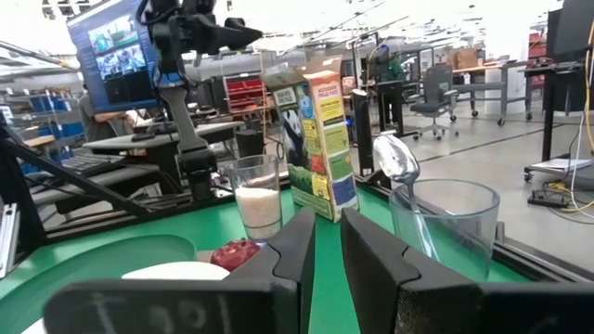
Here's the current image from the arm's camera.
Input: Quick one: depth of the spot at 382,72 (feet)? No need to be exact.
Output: 17 ft
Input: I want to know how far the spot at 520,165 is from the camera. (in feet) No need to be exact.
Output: 10 ft
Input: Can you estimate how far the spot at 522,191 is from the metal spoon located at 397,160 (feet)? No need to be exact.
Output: 10 ft
